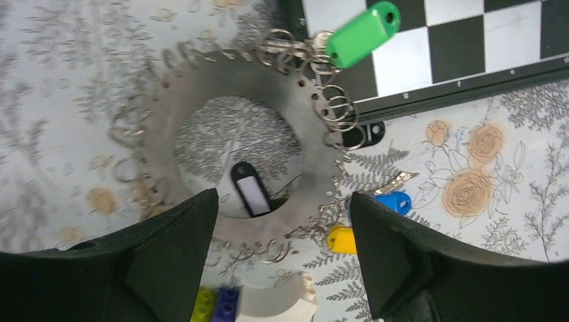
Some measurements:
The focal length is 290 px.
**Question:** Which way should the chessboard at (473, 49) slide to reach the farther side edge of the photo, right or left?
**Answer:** left

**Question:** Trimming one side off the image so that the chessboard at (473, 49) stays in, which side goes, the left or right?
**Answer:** left

